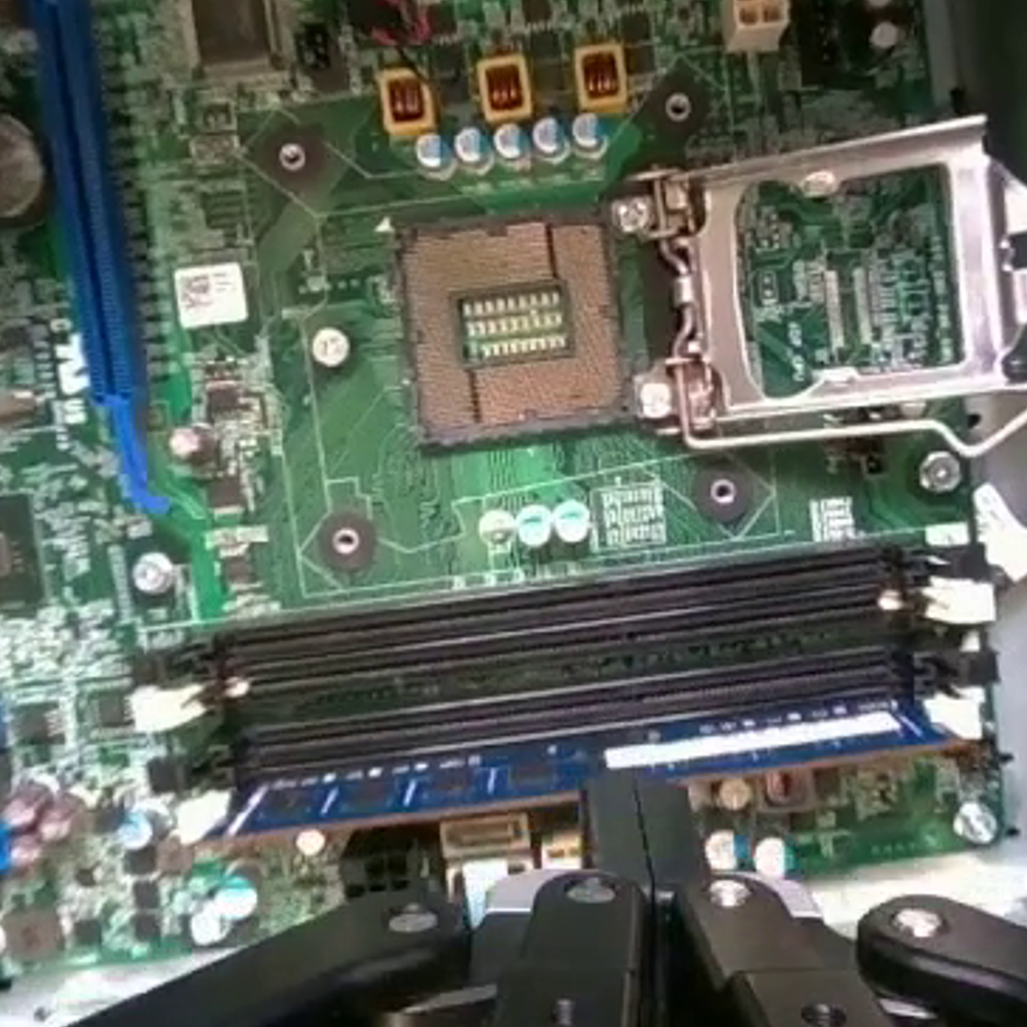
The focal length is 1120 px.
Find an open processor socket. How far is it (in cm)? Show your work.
Pixel: (512, 328)
Endpoints: (500, 221), (525, 434)
Apparent span = √((525 - 500)² + (434 - 221)²) = 214 px
Real span ≈ 4.1 cm
Distance from the camera = focal length · real span / apparent span = 1120 · 4.1 / 214 = 21.5 cm
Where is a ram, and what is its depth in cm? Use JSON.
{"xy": [385, 788], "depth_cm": 20.9}
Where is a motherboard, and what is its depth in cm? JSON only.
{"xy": [325, 466], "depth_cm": 22.0}
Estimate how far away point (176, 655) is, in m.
0.207
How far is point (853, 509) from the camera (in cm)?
22.2
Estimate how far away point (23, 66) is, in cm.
21.1
